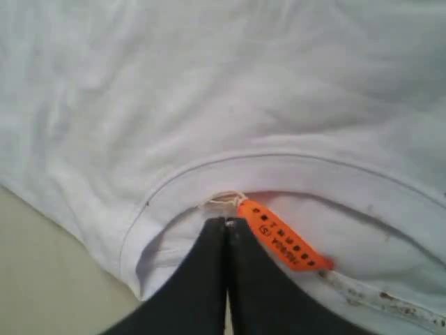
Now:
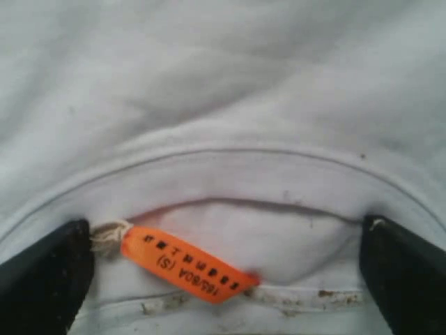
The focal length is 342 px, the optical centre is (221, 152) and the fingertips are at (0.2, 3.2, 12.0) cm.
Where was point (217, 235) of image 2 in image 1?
[307, 224]
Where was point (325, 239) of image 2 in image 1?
[396, 255]
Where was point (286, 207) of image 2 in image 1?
[367, 218]
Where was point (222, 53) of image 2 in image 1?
[343, 90]
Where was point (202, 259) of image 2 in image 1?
[291, 236]
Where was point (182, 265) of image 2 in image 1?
[275, 236]
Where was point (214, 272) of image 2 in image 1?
[297, 248]
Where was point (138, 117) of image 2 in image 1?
[271, 123]
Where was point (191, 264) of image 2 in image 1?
[282, 237]
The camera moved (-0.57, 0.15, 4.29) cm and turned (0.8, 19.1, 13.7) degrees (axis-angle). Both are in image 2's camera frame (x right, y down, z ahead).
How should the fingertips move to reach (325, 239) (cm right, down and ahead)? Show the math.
Match in image 1: (396, 255)
Lens distortion: small
Corrected for the turn = (396, 255) rotated by (-0.8, -19.1, -13.7) degrees = (287, 222)
Disparity in x = 287 - 325 = -38 px
Pixels from centre = 287 - 221 = 66 px
Depth = (focal length * move right - pixels from centre * move ahead) / disparity = (342 * (-0.57) - 66 * 4.29) / (-38) = (-194.94 - 283.14) / (-38) = -478.08 / (-38) = 12.6 cm
Right of the camera = (x - centre x) * depth / focal length = (325 - 221) * 12.6 / 342 = 3.8 cm
Down from the camera = (y - centre y) * depth / focal length = (239 - 152) * 12.6 / 342 = 3.2 cm
Offset = (right, down, depth) - fingertips = (3.8, 3.2, 12.6) - (0.2, 3.2, 12.0) = (3.6, 0.0, 0.6) cm
Between the fingers? maybe
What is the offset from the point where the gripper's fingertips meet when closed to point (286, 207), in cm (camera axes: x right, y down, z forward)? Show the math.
Match in image 1: (367, 218)
Lens distortion: small
Corrected for the turn = (367, 218) rotated by (-0.8, -19.1, -13.7) degrees = (257, 197)
Disparity in x = 257 - 286 = -29 px
Pixels from centre = 257 - 221 = 36 px
Depth = (focal length * move right - pixels from centre * move ahead) / disparity = (342 * (-0.57) - 36 * 4.29) / (-29) = (-194.94 - 154.44) / (-29) = -349.38 / (-29) = 12.0 cm
Right of the camera = (x - centre x) * depth / focal length = (286 - 221) * 12.0 / 342 = 2.3 cm
Down from the camera = (y - centre y) * depth / focal length = (207 - 152) * 12.0 / 342 = 1.9 cm
Offset = (right, down, depth) - fingertips = (2.3, 1.9, 12.0) - (0.2, 3.2, 12.0) = (2.1, -1.3, 0.0) cm
Between the fingers? maybe
